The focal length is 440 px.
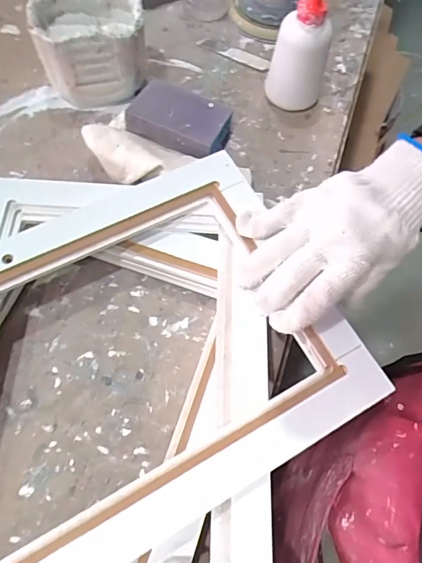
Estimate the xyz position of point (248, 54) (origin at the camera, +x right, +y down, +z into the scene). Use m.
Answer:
(0.047, -0.290, 0.555)

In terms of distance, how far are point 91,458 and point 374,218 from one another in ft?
0.941

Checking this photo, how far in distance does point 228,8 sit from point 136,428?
0.546 metres

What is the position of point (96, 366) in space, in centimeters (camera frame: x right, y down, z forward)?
(-10.0, 7.4, 38.5)

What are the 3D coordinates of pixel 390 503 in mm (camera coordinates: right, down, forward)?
(118, 146, 287)

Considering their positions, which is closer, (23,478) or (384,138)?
(23,478)

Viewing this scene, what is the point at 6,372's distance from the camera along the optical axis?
1.242ft

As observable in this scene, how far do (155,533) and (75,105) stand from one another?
1.454 ft

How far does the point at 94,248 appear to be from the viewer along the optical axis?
0.372 meters

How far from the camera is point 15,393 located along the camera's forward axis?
0.371m

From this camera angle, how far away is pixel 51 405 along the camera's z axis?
0.369m

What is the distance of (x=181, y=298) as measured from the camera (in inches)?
16.32

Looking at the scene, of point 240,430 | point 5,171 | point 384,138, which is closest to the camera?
point 240,430

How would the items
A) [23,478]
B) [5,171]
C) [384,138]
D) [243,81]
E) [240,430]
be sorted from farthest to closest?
[384,138], [243,81], [5,171], [23,478], [240,430]

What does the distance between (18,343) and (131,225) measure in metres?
0.145

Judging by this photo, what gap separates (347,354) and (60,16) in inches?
18.50

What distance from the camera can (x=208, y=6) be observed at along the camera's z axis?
23.06 inches

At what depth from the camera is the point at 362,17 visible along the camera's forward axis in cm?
60.5

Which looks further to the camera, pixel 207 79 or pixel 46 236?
pixel 207 79

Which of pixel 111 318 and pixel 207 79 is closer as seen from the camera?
pixel 111 318

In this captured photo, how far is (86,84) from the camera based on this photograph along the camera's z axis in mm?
480

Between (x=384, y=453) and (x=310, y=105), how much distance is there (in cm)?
39.8

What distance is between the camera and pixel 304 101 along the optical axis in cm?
52.3
